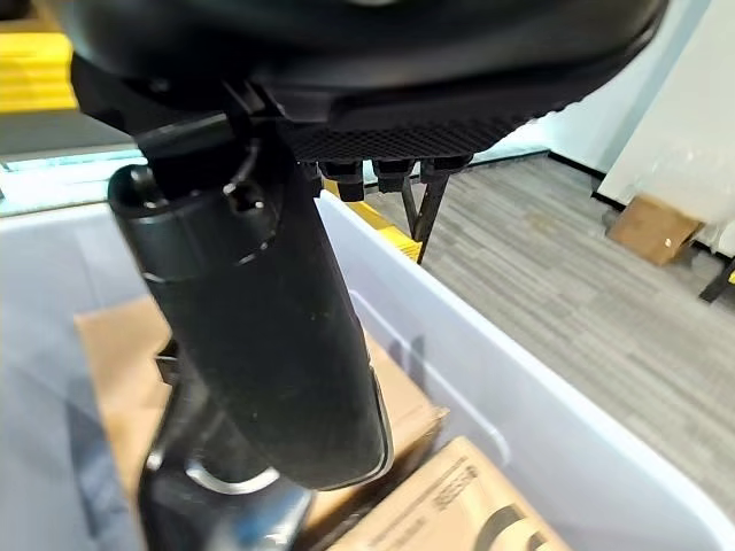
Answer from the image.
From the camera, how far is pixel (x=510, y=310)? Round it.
1.19 m

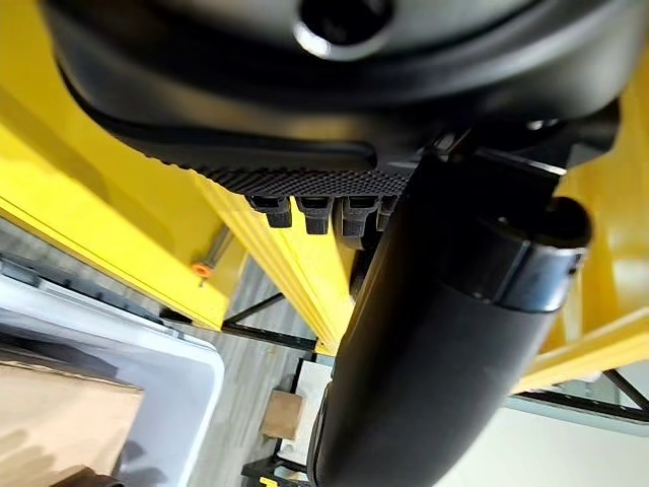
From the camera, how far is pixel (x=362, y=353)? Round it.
0.07 m

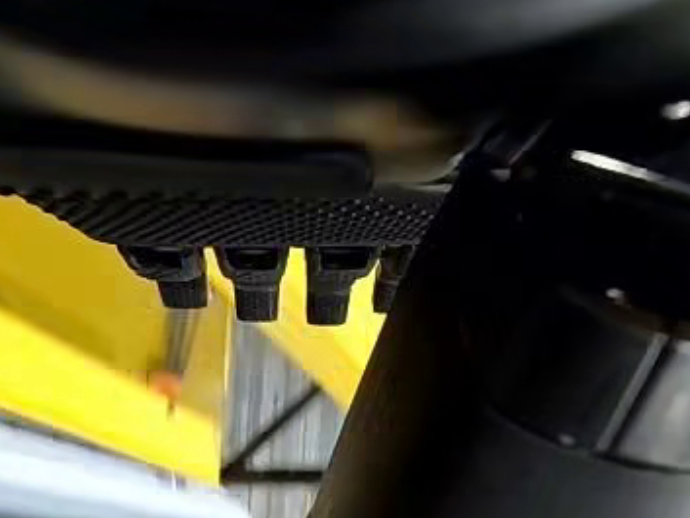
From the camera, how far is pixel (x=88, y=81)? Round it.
0.06 m

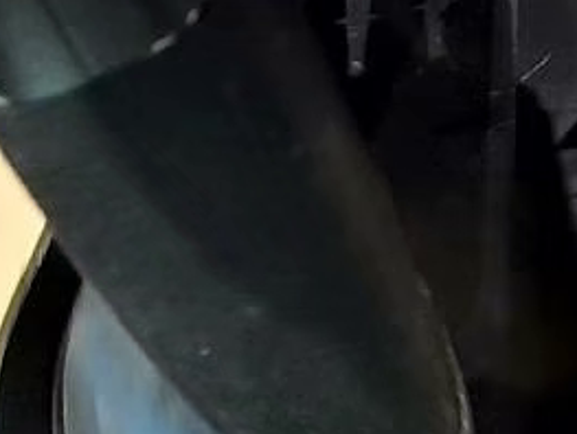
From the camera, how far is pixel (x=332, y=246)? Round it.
0.07 m

